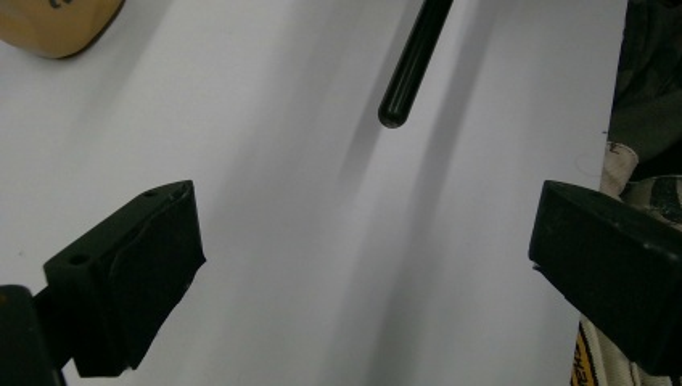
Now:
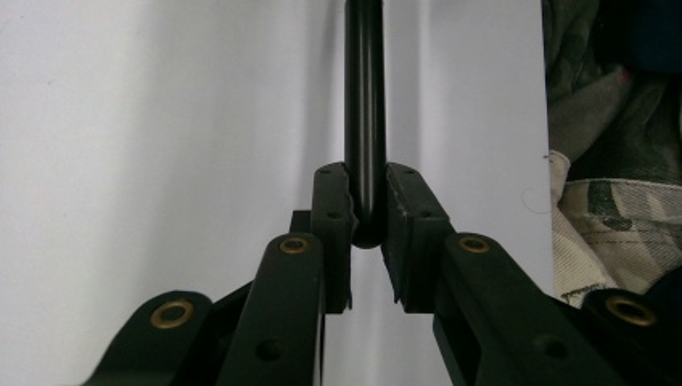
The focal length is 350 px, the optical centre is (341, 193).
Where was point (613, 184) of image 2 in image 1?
[679, 179]
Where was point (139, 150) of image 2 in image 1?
[282, 83]
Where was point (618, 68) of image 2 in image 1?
out of view
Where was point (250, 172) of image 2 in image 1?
[357, 109]
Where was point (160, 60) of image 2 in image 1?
[306, 25]
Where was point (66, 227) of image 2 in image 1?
[228, 126]
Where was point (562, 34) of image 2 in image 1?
[655, 47]
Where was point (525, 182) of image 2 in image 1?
[581, 149]
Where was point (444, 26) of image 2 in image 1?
[531, 20]
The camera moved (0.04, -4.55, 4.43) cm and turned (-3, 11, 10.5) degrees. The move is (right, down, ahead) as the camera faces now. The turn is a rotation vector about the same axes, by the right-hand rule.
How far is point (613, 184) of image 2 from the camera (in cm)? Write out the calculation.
Same point in image 1: (679, 179)
Lens distortion: small
With the camera's turn undone = (679, 179) rotated by (3, -11, -10.5) degrees = (562, 116)
Shift in y = 116 - 184 = -68 px
Pixels from centre = 116 - 193 = -77 px
Depth = (focal length * move down - pixels from centre * move ahead) / shift = (350 * (-4.55) - (-77) * 4.43) / (-68) = (-1592.5 - (-341.11)) / (-68) = -1251.39 / (-68) = 18.4 cm
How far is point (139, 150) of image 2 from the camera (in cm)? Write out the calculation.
Same point in image 1: (282, 83)
Lens distortion: small
With the camera's turn undone = (282, 83) rotated by (3, -11, -10.5) degrees = (185, 75)
Shift in y = 75 - 150 = -75 px
Pixels from centre = 75 - 193 = -118 px
Depth = (focal length * move down - pixels from centre * move ahead) / shift = (350 * (-4.55) - (-118) * 4.43) / (-75) = (-1592.5 - (-522.74)) / (-75) = -1069.76 / (-75) = 14.3 cm
